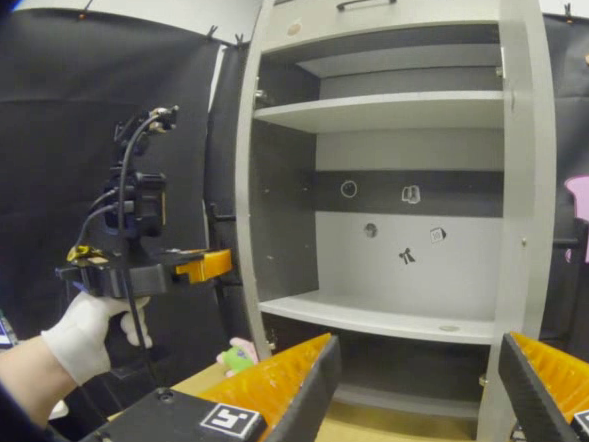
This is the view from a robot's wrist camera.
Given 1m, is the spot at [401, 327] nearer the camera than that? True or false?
True

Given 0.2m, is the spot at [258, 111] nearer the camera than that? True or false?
False

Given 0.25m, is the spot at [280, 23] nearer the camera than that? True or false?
False

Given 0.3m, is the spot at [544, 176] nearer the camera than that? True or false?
True

